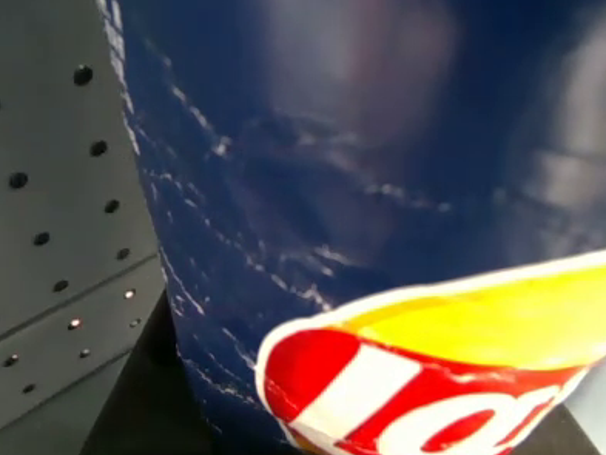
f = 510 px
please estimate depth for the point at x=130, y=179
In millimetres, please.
about 167 millimetres
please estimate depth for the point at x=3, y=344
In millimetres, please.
about 168 millimetres
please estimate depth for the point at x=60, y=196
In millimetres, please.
about 151 millimetres
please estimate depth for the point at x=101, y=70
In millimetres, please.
about 136 millimetres
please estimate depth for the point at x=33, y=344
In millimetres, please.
about 179 millimetres
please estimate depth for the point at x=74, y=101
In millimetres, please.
about 136 millimetres
